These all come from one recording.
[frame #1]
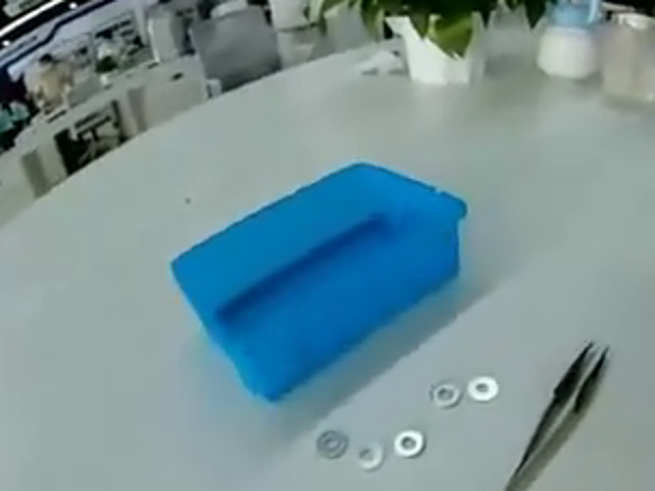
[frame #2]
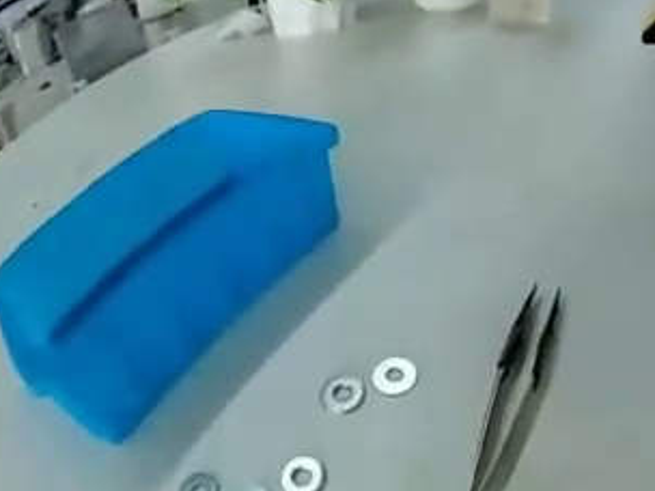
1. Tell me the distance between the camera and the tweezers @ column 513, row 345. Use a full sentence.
The camera sees the tweezers @ column 513, row 345 at a depth of 15.7 centimeters.
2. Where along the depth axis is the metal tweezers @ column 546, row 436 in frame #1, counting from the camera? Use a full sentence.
The metal tweezers @ column 546, row 436 in frame #1 lies at roughly 18.7 centimeters from the camera.
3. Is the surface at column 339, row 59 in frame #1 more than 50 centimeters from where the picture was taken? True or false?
true
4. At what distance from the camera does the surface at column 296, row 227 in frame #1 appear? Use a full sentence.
The camera sees the surface at column 296, row 227 in frame #1 at a depth of 35.1 centimeters.
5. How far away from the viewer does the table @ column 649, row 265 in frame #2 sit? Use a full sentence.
The photo places the table @ column 649, row 265 in frame #2 at a depth of 17.3 centimeters.
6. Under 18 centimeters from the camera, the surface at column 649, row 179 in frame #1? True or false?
false
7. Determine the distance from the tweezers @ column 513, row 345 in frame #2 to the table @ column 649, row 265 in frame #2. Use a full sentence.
The vector from the tweezers @ column 513, row 345 in frame #2 to the table @ column 649, row 265 in frame #2 has a length of 8.6 centimeters.
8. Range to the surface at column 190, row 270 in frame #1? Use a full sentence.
From where the picture was taken, the surface at column 190, row 270 in frame #1 is about 31.3 centimeters away.
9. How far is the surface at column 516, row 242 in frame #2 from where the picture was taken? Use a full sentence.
The surface at column 516, row 242 in frame #2 lies at roughly 20.4 centimeters from the camera.
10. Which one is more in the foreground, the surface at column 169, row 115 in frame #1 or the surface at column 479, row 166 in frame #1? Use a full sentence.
In the comparison between the surface at column 169, row 115 in frame #1 and the surface at column 479, row 166 in frame #1, the closer to the camera is the surface at column 479, row 166 in frame #1.
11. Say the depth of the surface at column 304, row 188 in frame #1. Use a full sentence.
The scene depth at the surface at column 304, row 188 in frame #1 is 34.8 centimeters.
